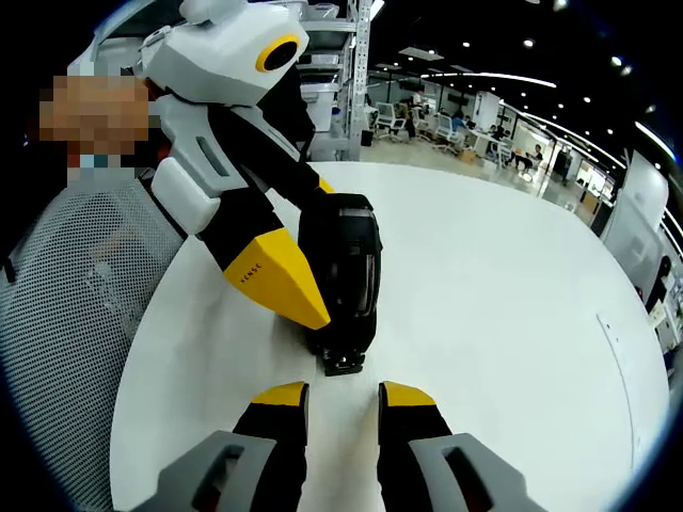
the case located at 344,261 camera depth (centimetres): 10.8
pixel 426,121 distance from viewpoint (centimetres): 360.4
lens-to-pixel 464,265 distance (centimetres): 22.4
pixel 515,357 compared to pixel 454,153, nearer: pixel 515,357
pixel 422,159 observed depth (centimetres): 301.6
